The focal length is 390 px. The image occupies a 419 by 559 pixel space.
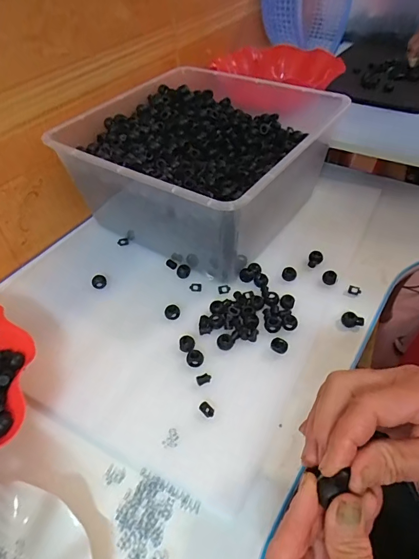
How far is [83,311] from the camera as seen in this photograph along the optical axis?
47.3 cm

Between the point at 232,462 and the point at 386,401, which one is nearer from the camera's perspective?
the point at 386,401

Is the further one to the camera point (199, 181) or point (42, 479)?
point (199, 181)

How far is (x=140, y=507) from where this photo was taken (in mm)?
326

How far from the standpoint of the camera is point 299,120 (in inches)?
25.49

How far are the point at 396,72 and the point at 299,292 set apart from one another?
617mm

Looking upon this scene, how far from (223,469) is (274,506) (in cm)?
5.0

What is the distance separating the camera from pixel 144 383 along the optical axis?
400 millimetres

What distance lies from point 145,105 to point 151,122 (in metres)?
0.035

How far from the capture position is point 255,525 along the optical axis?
12.21 inches

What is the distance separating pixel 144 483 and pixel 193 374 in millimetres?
108

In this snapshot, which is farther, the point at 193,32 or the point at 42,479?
the point at 193,32

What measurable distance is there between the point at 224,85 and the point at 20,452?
2.000 ft

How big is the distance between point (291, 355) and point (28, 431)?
274mm

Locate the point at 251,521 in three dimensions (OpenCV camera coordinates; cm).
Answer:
(3.3, 19.4, 31.2)

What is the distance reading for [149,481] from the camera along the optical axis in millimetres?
340

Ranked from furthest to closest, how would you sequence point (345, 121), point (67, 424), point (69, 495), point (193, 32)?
point (193, 32)
point (345, 121)
point (67, 424)
point (69, 495)

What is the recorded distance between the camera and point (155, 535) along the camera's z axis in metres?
0.312

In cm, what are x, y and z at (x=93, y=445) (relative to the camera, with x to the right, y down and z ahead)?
(-10.9, 15.6, 36.7)

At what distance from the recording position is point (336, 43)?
999mm

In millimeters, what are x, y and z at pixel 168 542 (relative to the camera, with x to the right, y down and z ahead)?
(-32, 208, 309)

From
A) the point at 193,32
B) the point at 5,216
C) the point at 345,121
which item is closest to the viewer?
the point at 5,216

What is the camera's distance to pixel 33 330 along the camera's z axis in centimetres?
45.1
